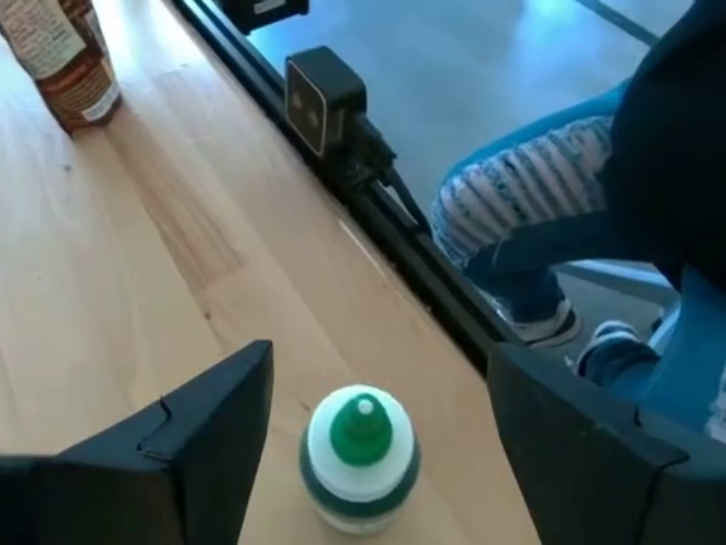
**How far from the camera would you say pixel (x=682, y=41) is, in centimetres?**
48.4 cm

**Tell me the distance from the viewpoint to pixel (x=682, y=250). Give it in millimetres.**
547 mm

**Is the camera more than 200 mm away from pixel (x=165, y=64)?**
yes

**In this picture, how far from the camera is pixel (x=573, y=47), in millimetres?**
1709 mm

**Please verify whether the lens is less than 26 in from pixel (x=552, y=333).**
no

